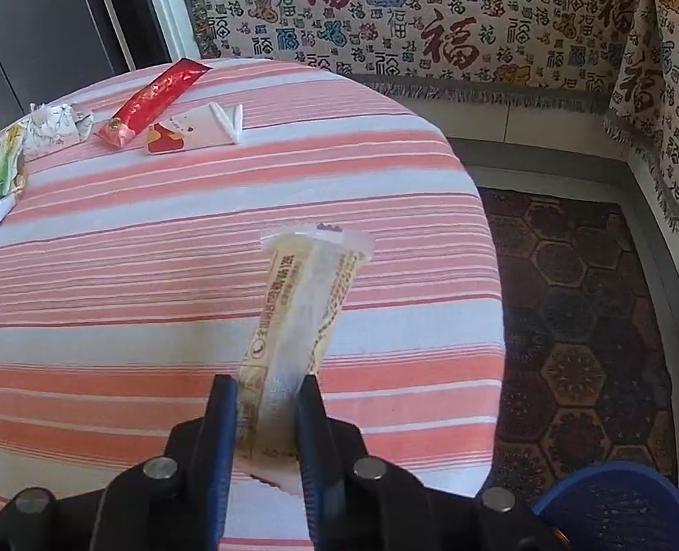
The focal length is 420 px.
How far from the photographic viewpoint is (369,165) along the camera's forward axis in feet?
0.932

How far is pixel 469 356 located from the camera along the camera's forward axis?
18.8cm

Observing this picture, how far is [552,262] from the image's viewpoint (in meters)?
0.804

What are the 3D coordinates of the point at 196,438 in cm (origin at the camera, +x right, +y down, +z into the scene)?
(-3.1, 3.7, 8.6)

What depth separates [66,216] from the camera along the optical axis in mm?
274

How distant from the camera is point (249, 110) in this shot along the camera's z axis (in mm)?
346

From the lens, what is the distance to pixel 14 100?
2.870 feet

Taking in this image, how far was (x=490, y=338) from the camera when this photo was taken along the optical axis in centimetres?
19.4

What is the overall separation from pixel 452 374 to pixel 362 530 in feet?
0.407

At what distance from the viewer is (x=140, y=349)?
19.6 centimetres

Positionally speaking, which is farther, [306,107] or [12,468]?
[306,107]

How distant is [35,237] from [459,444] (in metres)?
0.317

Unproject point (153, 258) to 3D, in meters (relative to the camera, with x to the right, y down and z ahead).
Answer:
(-0.112, -0.010, 0.238)

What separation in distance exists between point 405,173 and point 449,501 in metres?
0.232

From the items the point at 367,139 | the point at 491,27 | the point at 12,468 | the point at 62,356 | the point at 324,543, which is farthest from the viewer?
the point at 491,27

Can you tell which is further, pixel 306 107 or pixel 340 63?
pixel 340 63

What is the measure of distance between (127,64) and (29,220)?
0.707 metres
